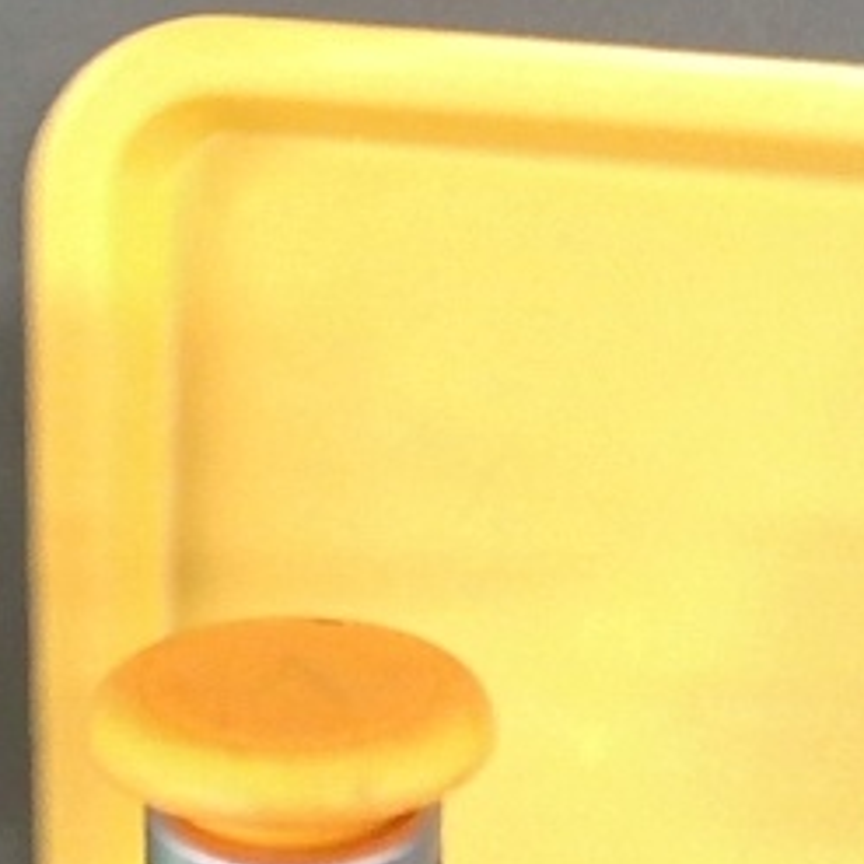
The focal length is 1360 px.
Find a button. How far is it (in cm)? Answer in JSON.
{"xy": [292, 760], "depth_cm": 12.2}
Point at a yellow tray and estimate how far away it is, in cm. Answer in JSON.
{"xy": [788, 411], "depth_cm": 30.8}
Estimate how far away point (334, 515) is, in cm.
31.8
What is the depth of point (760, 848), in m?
0.35
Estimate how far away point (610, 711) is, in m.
0.34
